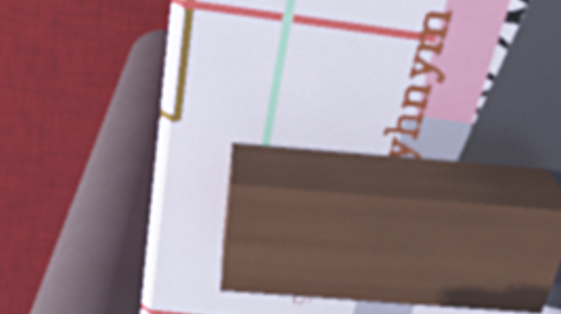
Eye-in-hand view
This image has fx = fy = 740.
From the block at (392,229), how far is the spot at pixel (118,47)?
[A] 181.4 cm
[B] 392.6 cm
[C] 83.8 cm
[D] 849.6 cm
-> C
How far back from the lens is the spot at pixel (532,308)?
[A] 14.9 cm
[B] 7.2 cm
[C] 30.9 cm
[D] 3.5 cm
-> A
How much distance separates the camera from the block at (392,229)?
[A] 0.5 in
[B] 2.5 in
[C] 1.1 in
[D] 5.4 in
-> D
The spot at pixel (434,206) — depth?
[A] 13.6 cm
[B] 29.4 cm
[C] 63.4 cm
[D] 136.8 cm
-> A
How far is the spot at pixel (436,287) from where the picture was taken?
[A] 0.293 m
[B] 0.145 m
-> B
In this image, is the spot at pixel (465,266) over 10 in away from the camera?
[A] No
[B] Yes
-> A
